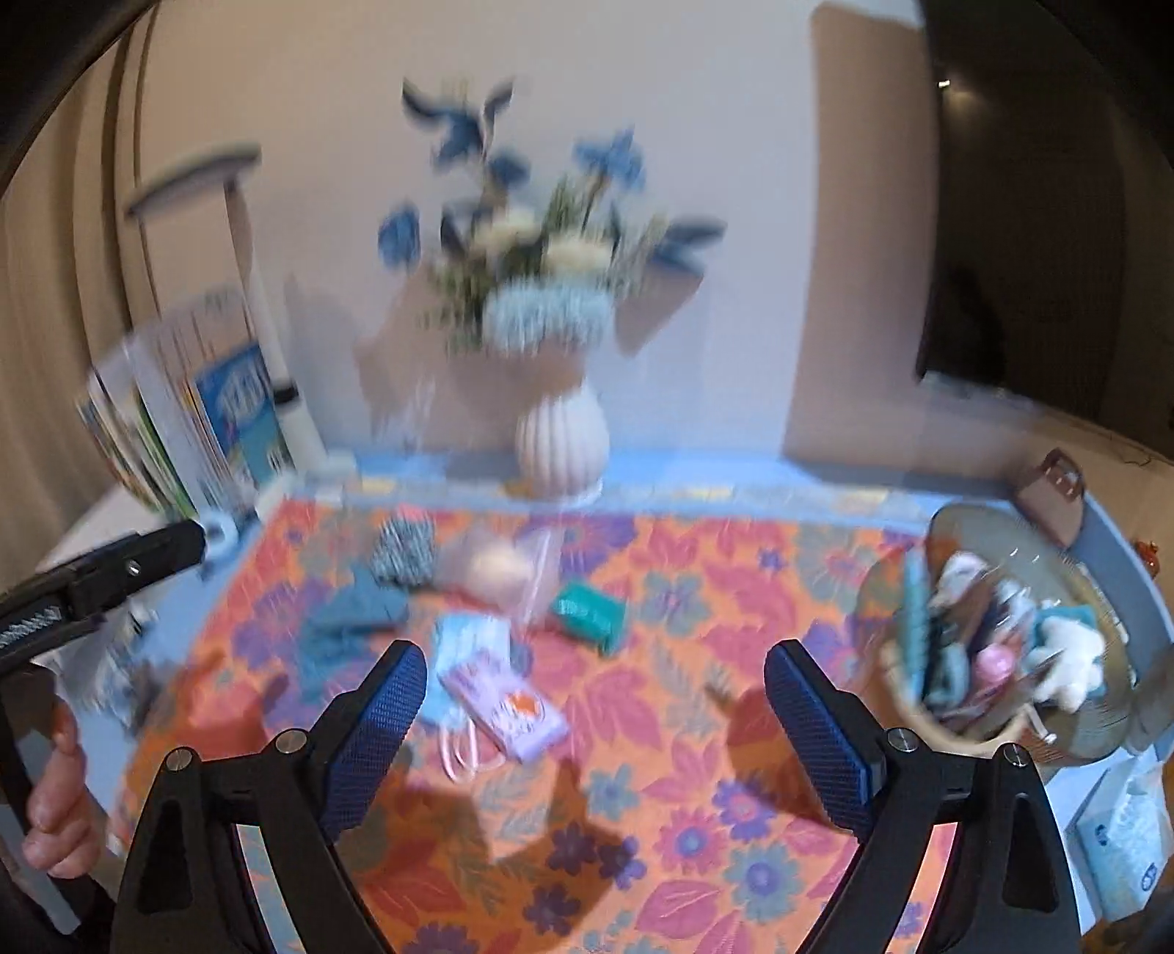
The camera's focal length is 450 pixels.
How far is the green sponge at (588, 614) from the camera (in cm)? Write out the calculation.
Physical span ~ 5.6 cm
Opposite edges: (556, 596), (624, 634)
Span in pixels = sqrt((624 - 556)**2 + (634 - 596)**2) = 78 px
Distance from the camera = focal length * physical span / span in pixels = 450 * 5.6 / 78 = 32.3 cm
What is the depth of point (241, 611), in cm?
33.9
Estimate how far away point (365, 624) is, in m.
0.307
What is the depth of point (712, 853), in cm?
19.5
